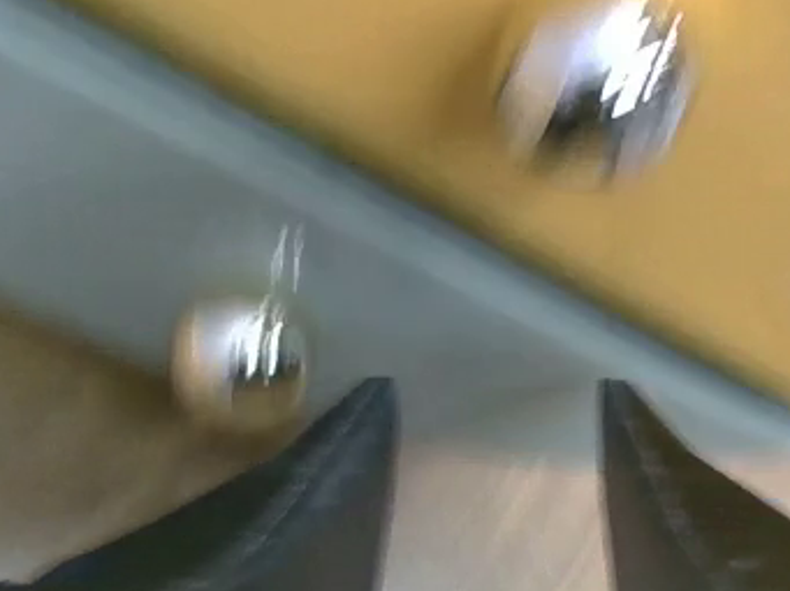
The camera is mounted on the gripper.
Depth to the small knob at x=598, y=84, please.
91 millimeters.

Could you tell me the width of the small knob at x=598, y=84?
21 millimeters.

